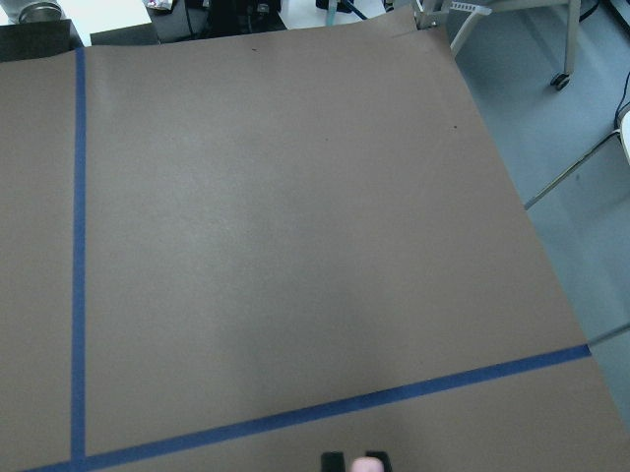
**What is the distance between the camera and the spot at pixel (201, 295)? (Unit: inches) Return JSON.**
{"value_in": 14.8}

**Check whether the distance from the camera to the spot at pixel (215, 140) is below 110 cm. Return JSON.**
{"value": true}

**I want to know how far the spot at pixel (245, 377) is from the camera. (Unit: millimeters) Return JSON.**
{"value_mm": 349}

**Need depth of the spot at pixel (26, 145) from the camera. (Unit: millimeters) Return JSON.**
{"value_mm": 432}

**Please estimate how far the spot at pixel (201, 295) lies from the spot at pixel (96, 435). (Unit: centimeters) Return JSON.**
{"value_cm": 12.3}

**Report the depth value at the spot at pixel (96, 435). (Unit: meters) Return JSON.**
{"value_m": 0.326}

